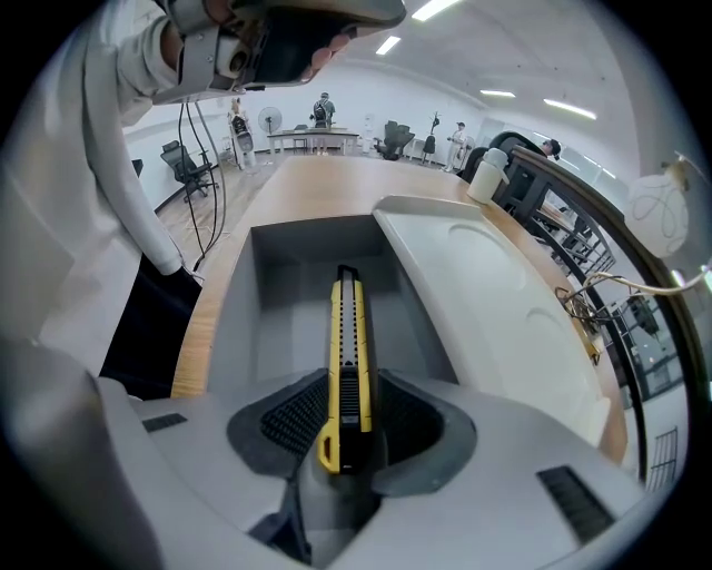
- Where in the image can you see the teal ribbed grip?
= Teal ribbed grip not visible.
- distance camera the open grey box at pixel <284, 302>
(Unit: meters)
= 0.149
